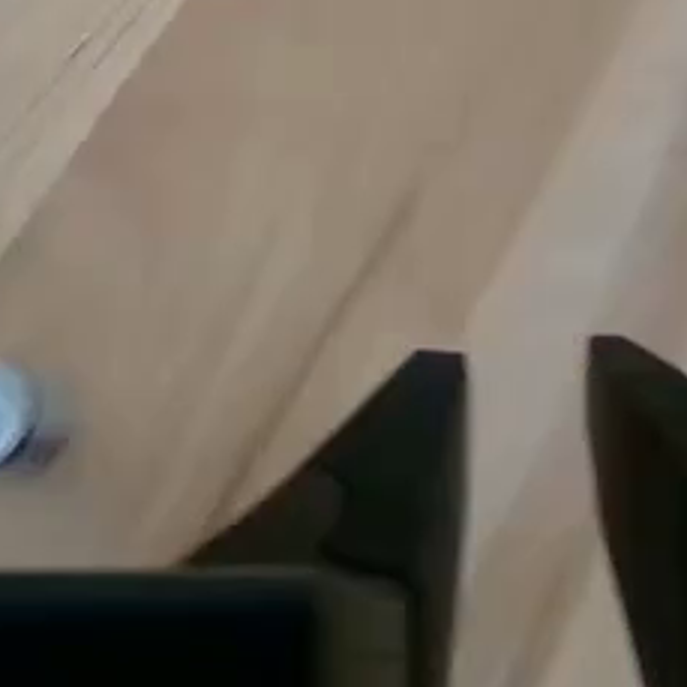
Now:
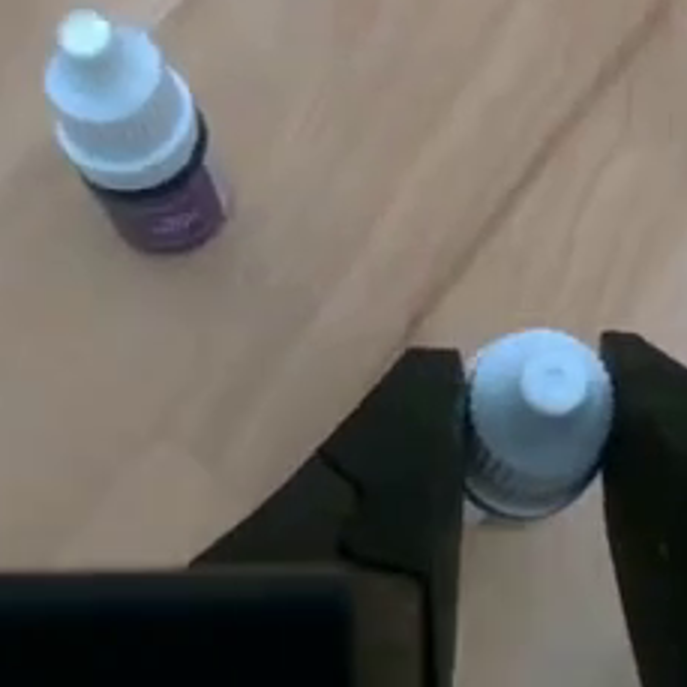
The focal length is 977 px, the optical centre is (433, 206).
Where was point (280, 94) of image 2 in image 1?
[103, 321]
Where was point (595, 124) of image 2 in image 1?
[357, 316]
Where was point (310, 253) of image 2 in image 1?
[139, 456]
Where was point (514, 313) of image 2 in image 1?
hidden
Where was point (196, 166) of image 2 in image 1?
[35, 431]
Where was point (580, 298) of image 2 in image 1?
hidden
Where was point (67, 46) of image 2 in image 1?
out of view
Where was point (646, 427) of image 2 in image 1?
on the gripper
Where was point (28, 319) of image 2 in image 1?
out of view
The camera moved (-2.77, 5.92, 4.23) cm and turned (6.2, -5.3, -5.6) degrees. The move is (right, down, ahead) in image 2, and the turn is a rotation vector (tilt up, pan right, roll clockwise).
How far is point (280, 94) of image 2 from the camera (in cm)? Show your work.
In image 1: (103, 321)
Lens distortion: small
Corrected for the turn = (103, 321) rotated by (-6.2, 5.3, 5.6) degrees = (182, 397)
Parallax in y = 397 - 94 = 303 px
Pixels from centre = 397 - 206 = 191 px
Depth = (focal length * move down - pixels from centre * move ahead) / parallax = (977 * 5.92 - 191 * 4.23) / 303 = (5783.84 - 807.93) / 303 = 4975.91 / 303 = 16.4 cm
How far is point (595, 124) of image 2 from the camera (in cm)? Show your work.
In image 1: (357, 316)
Lens distortion: small
Corrected for the turn = (357, 316) rotated by (-6.2, 5.3, 5.6) degrees = (431, 420)
Parallax in y = 420 - 124 = 296 px
Pixels from centre = 420 - 206 = 214 px
Depth = (focal length * move down - pixels from centre * move ahead) / parallax = (977 * 5.92 - 214 * 4.23) / 296 = (5783.84 - 905.22) / 296 = 4878.62 / 296 = 16.5 cm
